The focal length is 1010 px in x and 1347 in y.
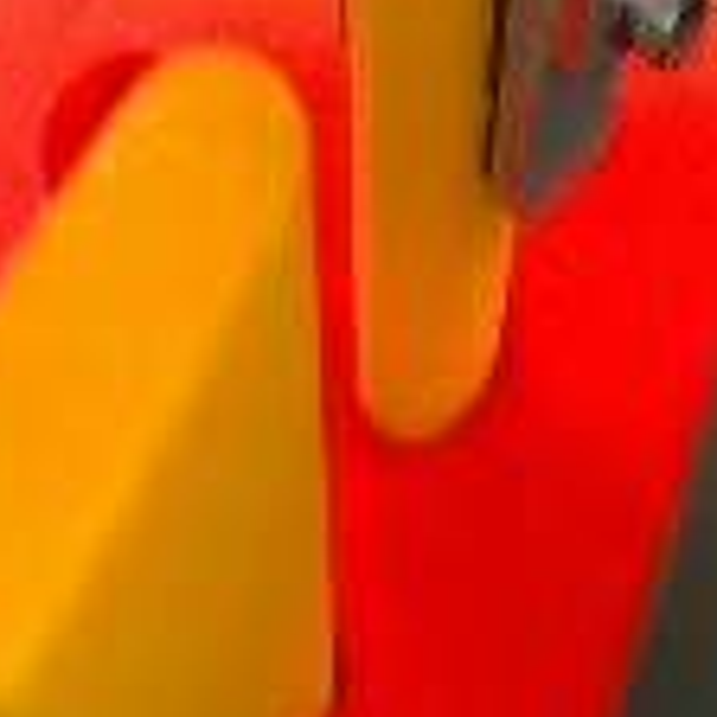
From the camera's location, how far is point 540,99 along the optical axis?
0.120 metres

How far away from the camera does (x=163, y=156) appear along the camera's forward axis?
2.89 inches

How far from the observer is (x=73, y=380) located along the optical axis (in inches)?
2.61

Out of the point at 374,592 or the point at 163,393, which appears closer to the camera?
the point at 163,393

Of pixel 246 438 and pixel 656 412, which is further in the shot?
pixel 656 412

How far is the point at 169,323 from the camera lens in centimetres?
6.8

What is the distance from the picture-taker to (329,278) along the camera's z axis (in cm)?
19.2

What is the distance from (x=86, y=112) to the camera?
0.214 metres

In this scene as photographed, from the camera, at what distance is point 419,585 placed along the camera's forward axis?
6.65 inches

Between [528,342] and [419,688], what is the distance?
0.173 feet

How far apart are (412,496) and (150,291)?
0.111 meters

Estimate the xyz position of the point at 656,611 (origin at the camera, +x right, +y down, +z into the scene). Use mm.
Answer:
(65, 41, 218)

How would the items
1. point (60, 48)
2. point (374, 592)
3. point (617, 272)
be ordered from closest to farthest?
point (374, 592), point (617, 272), point (60, 48)

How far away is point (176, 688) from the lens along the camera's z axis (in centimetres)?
8.8

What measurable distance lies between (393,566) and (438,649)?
0.042 feet

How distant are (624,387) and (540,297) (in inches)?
0.80

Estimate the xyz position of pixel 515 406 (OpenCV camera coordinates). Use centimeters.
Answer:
(2.9, 0.6, 18.1)

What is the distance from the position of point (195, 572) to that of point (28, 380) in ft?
0.069

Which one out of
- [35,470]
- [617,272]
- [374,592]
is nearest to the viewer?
[35,470]

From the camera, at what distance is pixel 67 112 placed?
0.211m

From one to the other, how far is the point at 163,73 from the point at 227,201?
11 mm

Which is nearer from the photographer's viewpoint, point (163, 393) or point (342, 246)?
point (163, 393)

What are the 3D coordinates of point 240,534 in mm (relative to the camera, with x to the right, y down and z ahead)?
(-10, 11, 89)
